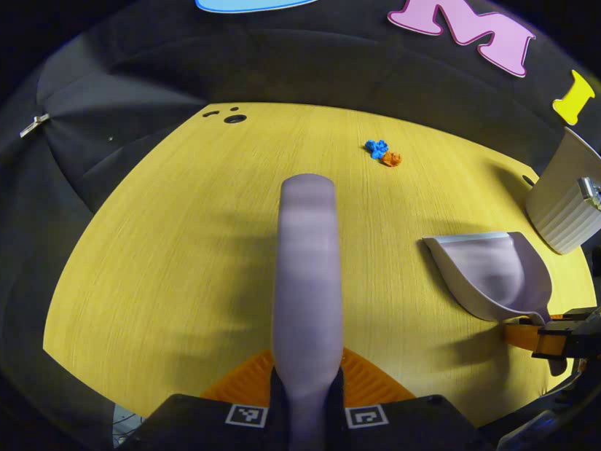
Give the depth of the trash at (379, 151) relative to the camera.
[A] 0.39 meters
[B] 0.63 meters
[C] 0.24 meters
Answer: A
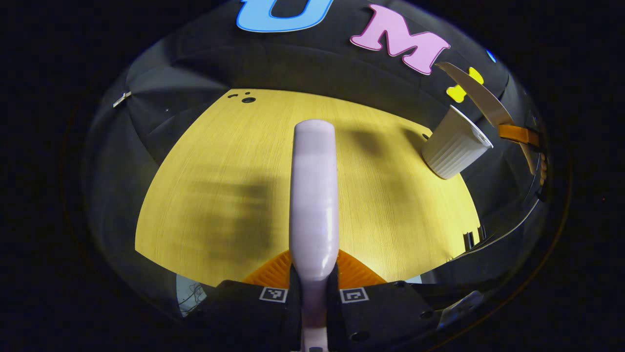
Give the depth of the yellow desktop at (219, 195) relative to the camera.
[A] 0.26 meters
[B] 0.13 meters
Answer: A
